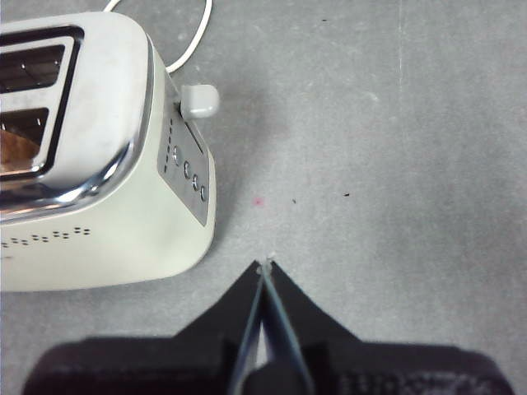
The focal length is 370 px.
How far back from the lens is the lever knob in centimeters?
Approximately 27.6 centimetres.
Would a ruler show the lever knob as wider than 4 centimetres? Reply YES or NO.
NO.
